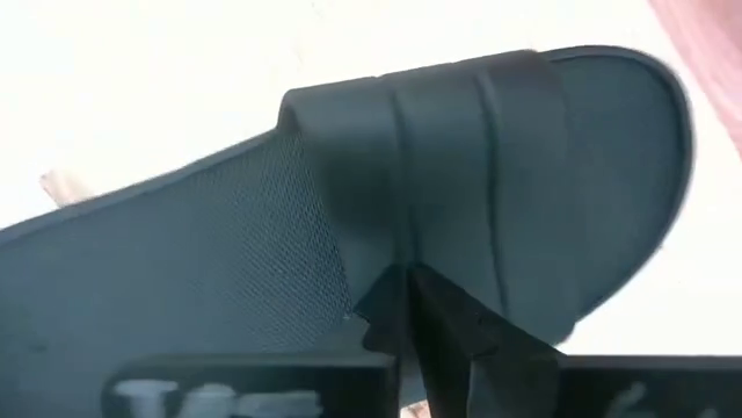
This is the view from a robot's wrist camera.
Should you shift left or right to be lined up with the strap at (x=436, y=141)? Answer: right
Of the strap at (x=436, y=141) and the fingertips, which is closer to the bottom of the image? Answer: the fingertips
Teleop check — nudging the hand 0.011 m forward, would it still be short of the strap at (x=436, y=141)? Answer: yes
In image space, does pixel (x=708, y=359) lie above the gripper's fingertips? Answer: no
